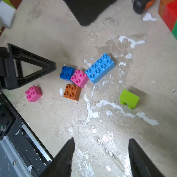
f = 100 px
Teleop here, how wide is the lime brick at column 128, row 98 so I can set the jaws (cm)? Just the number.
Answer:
2.2
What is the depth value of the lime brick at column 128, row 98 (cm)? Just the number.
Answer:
17.6
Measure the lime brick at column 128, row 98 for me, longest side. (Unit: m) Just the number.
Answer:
0.031
